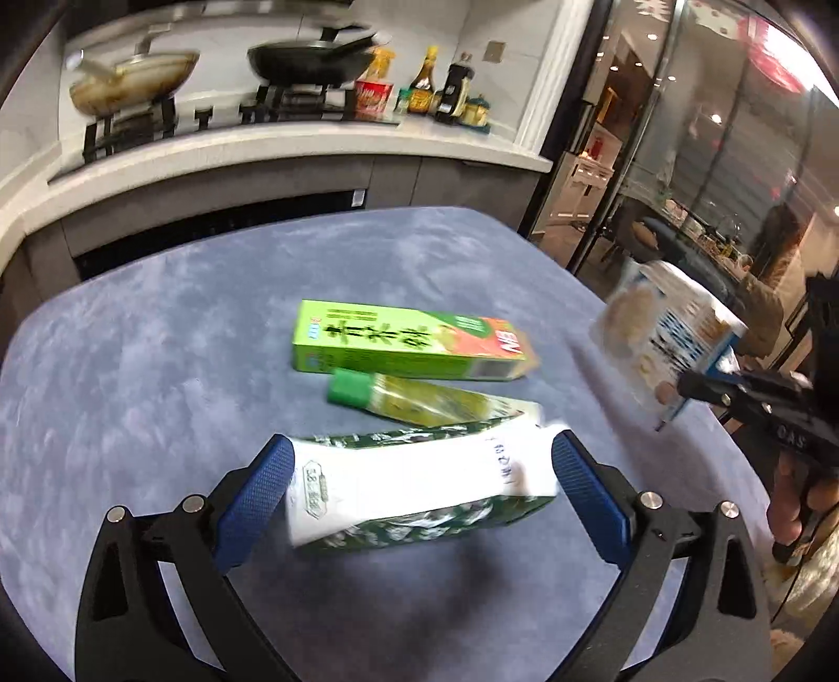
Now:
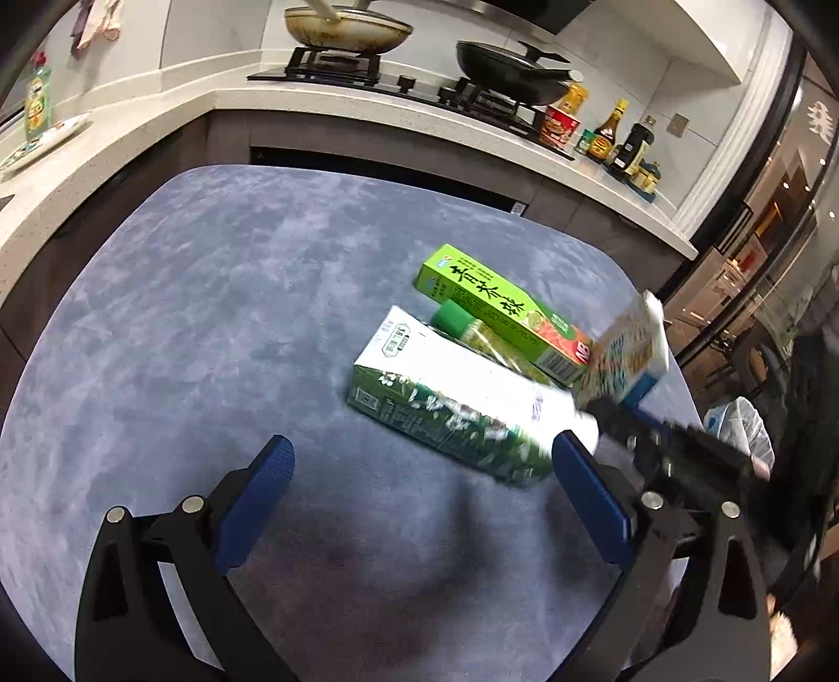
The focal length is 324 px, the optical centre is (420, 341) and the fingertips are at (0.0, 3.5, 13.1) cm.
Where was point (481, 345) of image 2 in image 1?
[397, 405]
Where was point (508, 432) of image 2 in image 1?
[492, 503]
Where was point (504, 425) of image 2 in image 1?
[484, 501]
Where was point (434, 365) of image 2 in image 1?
[373, 488]
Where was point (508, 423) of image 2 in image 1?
[485, 497]
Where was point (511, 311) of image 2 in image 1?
[417, 345]
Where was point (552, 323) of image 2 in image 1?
[463, 329]
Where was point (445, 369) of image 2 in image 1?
[387, 484]
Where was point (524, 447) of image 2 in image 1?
[514, 503]
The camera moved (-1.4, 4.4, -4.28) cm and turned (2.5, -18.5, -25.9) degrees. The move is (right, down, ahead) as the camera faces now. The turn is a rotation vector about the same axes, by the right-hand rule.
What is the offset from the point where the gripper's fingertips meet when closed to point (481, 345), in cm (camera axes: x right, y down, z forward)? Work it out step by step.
In image 1: (397, 405)
Lens distortion: small
With the camera's turn undone = (397, 405) rotated by (-2.5, 18.5, 25.9) degrees = (470, 427)
Disparity in y = 427 − 345 = 82 px
Pixels from centre = 427 − 341 = 86 px
Depth = (focal length × move down − pixels from centre × move ahead) ÷ disparity = (324 × 4.4 − 86 × (-4.28)) ÷ 82 = (1425.6 − (-368.08)) ÷ 82 = 1793.68 ÷ 82 = 21.9 cm
Right of the camera = (x − centre x) × depth ÷ focal length = (481 − 420) × 21.9 ÷ 324 = 4.1 cm
Down from the camera = (y − centre y) × depth ÷ focal length = (345 − 341) × 21.9 ÷ 324 = 0.3 cm
Offset = (right, down, depth) − fingertips = (4.1, 0.3, 21.9) − (0.0, 3.5, 13.1) = (4.1, -3.2, 8.8) cm
If I closed now, would that point be between the fingertips? no
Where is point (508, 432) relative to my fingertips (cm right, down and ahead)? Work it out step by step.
In image 1: (492, 503)
Lens distortion: too large to triangulate
Depth ≈ 14.8 cm
Right of the camera ≈ 4.3 cm
Down from the camera ≈ 4.4 cm
Offset = (right, down, depth) − fingertips = (4.3, 4.4, 14.8) − (0.0, 3.5, 13.1) = (4.3, 0.9, 1.7) cm
If I closed now, would that point be between the fingertips? maybe
